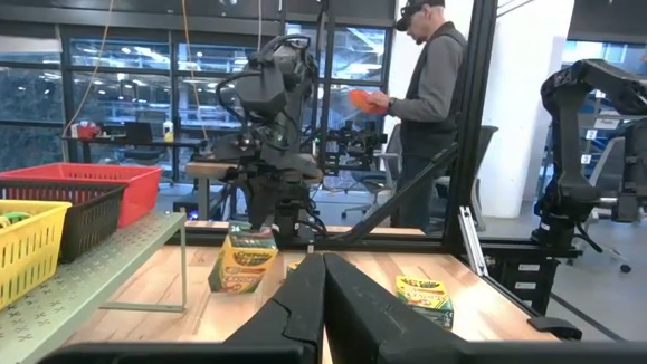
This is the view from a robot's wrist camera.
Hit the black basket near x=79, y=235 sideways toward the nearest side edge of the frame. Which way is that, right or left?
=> left
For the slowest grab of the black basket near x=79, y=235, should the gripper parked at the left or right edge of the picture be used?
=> right
